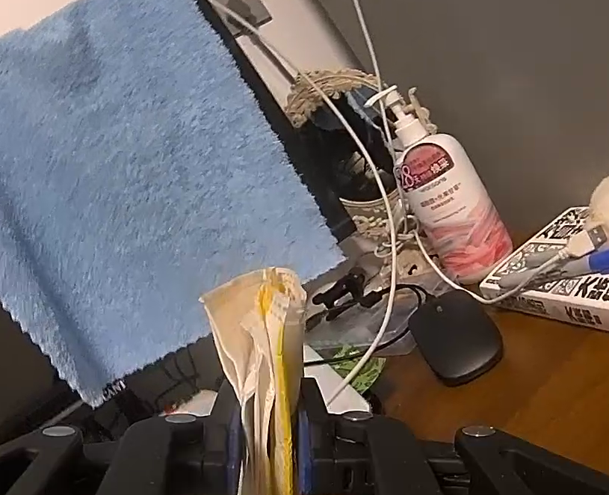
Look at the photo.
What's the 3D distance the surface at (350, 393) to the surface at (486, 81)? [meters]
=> roughly 0.309 m
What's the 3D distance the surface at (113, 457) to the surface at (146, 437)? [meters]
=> roughly 0.009 m
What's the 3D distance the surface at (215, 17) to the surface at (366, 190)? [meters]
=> roughly 0.252 m
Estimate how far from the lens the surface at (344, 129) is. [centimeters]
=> roughly 60.4 cm
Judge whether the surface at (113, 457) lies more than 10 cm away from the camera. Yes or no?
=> no
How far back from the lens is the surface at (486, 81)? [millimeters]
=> roughly 484 mm
